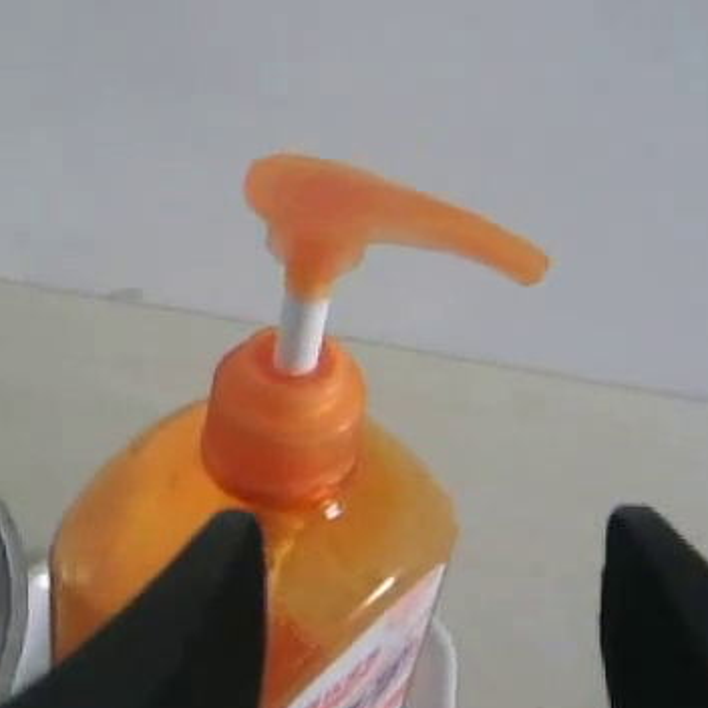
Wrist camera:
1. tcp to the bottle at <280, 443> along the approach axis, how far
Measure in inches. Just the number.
3.6
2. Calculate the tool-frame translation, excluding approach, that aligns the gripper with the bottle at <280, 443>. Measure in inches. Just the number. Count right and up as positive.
-1.3, -1.2
